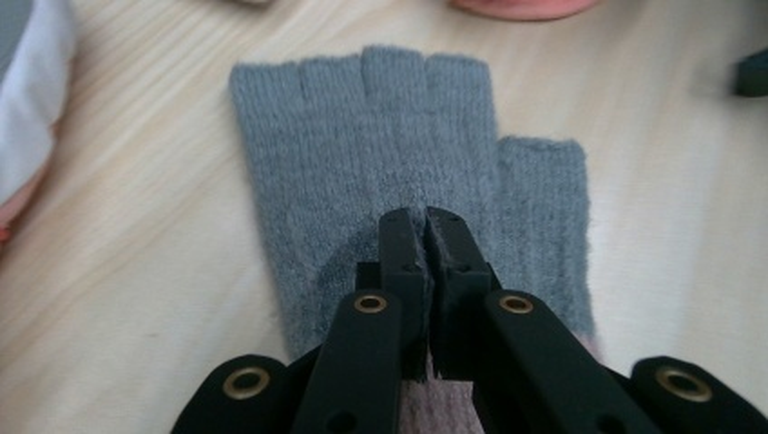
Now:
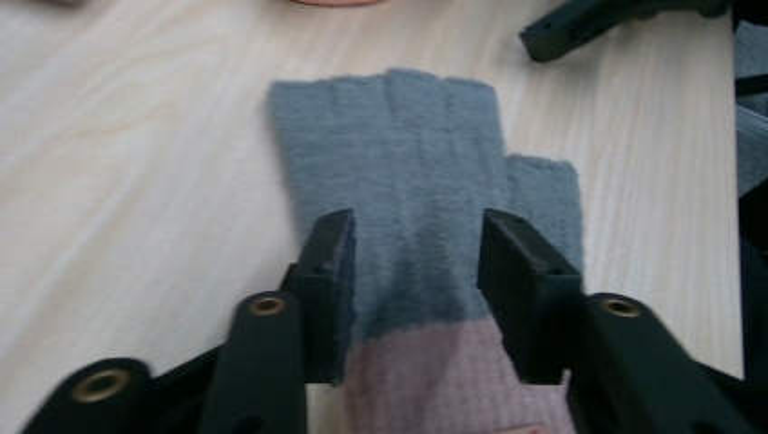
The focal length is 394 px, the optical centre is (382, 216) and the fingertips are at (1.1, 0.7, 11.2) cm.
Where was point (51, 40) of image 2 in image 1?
[239, 42]
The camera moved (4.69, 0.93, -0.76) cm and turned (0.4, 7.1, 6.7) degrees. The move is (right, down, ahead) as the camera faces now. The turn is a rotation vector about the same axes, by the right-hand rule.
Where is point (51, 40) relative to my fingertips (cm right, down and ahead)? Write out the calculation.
Same point in image 1: (239, 42)
Lens distortion: small
Corrected for the turn = (239, 42) rotated by (-0.4, -7.1, -6.7) degrees = (161, 57)
Disparity in x = 161 - 51 = 110 px
Pixels from centre = 161 - 382 = -221 px
Depth = (focal length * move right - pixels from centre * move ahead) / disparity = (394 * 4.69 - (-221) * (-0.76)) / 110 = (1847.86 - 167.96) / 110 = 1679.9 / 110 = 15.3 cm
Right of the camera ≈ -13.0 cm
Down from the camera ≈ -6.9 cm
Offset = (right, down, depth) - fingertips = (-13.0, -6.9, 15.3) - (1.1, 0.7, 11.2) = (-14.1, -7.6, 4.1) cm
If I closed now, would that point be between the fingertips? no
